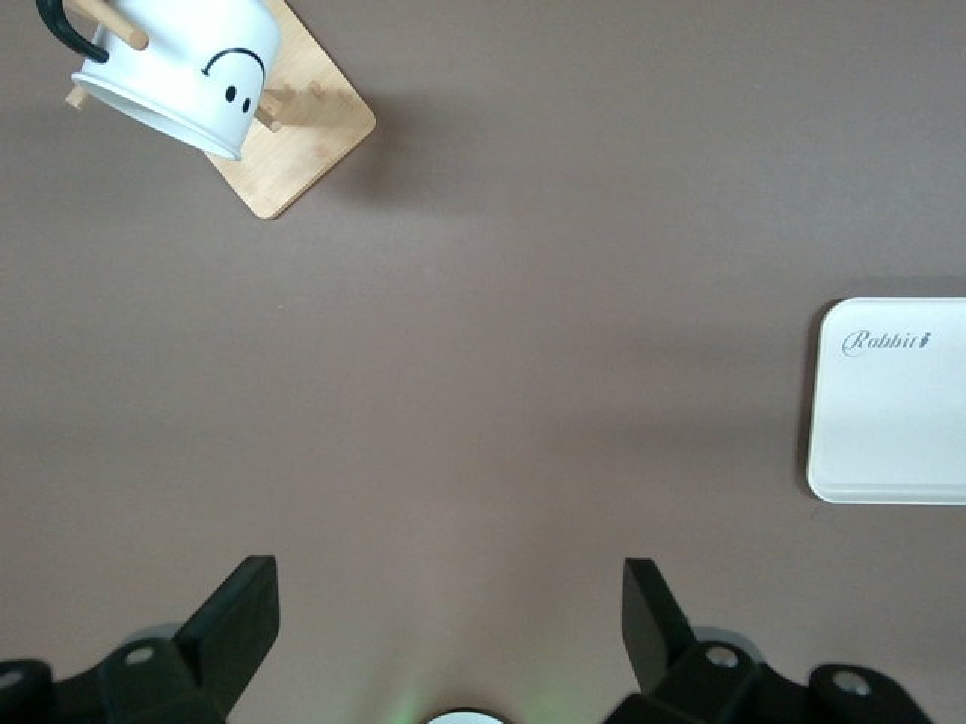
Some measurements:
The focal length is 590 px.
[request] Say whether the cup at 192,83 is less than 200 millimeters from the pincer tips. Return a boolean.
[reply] False
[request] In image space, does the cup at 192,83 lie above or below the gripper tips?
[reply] Above
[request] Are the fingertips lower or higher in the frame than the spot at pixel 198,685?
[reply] Higher
